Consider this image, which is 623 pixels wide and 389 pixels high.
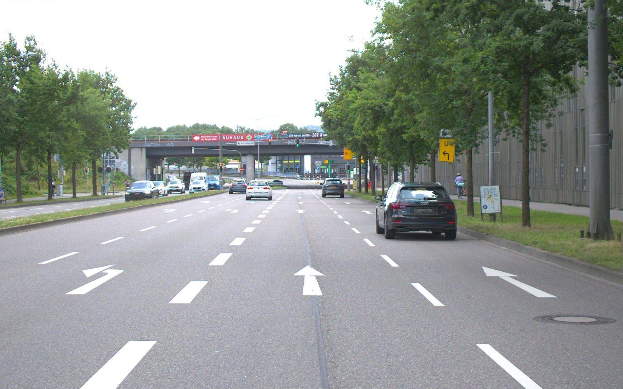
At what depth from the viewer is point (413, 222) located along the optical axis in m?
26.2

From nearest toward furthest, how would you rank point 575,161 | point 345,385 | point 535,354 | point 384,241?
point 345,385
point 535,354
point 384,241
point 575,161

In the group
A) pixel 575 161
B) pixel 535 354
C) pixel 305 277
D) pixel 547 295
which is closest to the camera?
pixel 535 354

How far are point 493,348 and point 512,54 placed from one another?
18625 mm

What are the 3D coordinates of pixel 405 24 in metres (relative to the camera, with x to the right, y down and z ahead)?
(3.51, -6.05, 40.80)

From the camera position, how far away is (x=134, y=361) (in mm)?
9007

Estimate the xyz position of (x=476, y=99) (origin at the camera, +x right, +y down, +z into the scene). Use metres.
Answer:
(5.98, -3.25, 39.69)

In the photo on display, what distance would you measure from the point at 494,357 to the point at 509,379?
3.34 feet

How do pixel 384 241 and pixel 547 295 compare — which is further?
pixel 384 241

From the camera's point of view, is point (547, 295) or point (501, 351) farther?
point (547, 295)

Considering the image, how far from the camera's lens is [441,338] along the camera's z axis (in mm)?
10509

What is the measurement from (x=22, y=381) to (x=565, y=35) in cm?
2169

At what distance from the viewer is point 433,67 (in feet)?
136

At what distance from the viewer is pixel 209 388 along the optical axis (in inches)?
314

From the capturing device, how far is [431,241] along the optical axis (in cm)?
2632

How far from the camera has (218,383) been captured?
317 inches

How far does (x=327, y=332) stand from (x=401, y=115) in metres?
47.6

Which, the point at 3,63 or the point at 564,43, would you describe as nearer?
the point at 564,43

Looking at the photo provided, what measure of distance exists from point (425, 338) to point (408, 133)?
50.2 m

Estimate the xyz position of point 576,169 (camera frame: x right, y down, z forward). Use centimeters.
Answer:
(1278, -103, 5330)

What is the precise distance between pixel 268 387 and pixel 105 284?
7702 mm

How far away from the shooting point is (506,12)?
3137cm

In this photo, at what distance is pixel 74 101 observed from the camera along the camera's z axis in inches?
3097
